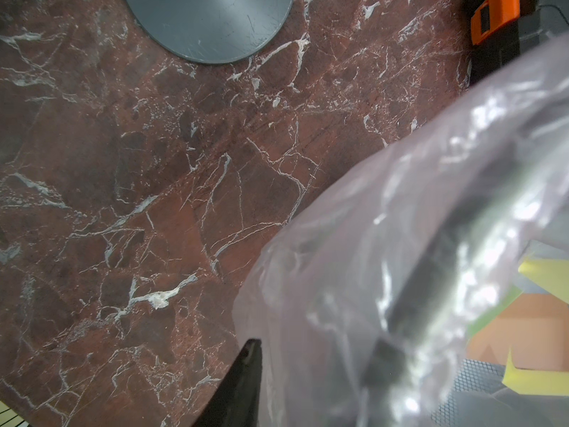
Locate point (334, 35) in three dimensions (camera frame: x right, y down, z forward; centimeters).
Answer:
(6.3, -20.6, 29.1)

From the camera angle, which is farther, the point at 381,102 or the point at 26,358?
the point at 26,358

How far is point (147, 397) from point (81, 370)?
0.288 feet

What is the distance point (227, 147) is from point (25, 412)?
0.409 meters

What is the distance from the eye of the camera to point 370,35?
0.291 metres

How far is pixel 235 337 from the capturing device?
1.056ft

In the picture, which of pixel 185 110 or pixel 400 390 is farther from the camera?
pixel 185 110

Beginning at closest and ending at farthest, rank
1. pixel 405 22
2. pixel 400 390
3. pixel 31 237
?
pixel 400 390, pixel 405 22, pixel 31 237

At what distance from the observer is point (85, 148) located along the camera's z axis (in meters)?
0.303

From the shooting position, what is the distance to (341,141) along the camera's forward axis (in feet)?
0.989

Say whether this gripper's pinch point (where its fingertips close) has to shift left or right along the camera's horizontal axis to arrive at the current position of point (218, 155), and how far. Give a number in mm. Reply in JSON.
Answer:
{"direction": "left", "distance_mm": 88}

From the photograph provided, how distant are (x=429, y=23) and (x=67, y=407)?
0.654 metres

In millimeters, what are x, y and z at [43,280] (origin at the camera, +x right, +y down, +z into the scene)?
(-295, 77, 317)

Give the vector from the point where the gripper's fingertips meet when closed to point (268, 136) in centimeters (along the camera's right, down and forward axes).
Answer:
(-2.6, -14.0, 20.6)

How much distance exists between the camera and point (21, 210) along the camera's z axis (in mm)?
310

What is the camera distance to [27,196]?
0.308m

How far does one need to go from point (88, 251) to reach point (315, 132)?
31.3 centimetres

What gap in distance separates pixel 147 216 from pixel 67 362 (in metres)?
0.204

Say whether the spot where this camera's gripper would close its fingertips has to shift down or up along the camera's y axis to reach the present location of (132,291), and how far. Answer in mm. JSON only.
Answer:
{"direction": "down", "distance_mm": 43}

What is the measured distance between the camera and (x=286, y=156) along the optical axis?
30.3 centimetres

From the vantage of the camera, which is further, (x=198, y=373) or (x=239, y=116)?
(x=198, y=373)

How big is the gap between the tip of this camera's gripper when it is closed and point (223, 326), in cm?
25.7

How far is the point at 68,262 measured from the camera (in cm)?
31.5

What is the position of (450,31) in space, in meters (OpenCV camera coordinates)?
(0.212, -0.218, 0.289)

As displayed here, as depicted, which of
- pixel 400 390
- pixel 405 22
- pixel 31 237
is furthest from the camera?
pixel 31 237

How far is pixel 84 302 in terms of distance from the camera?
31.9 centimetres

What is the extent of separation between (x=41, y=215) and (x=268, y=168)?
0.915ft
